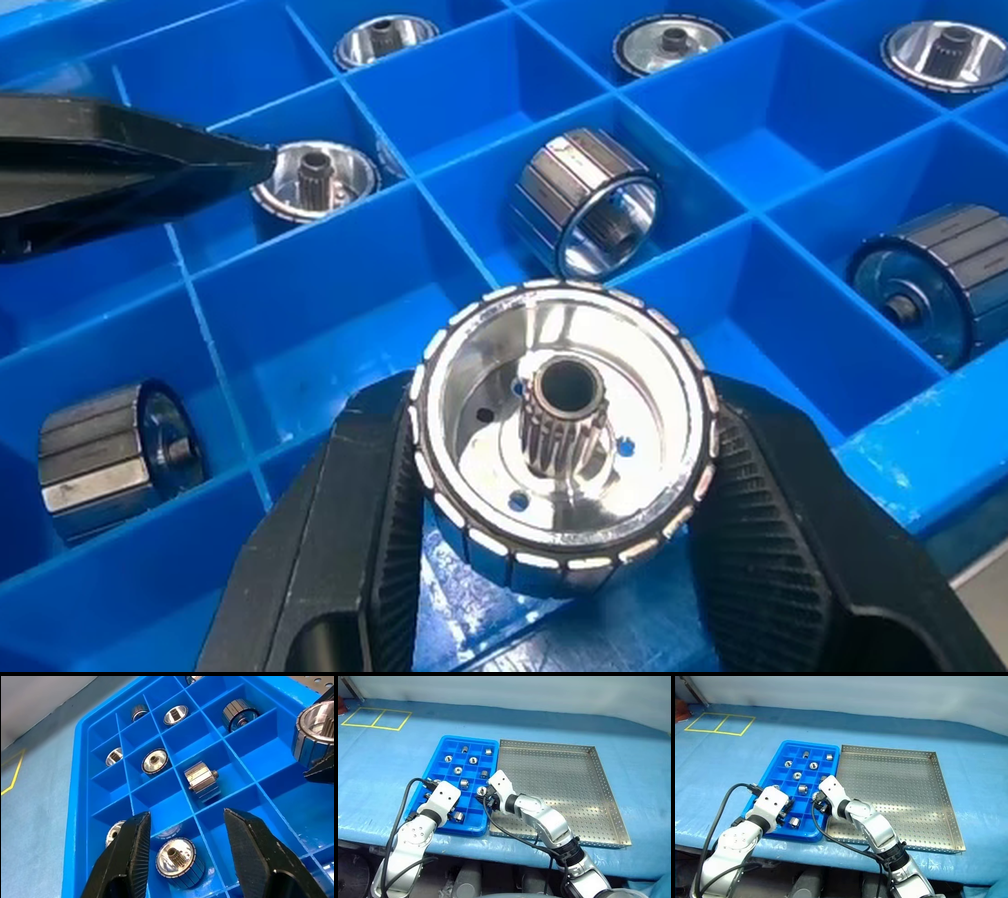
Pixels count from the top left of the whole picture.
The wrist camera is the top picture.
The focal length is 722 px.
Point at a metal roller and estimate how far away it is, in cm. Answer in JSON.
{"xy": [561, 430], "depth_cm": 7.8}
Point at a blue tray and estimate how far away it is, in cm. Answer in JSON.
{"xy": [912, 441], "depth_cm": 9.7}
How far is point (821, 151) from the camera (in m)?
0.195
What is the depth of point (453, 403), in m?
0.086
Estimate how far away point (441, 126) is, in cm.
21.8
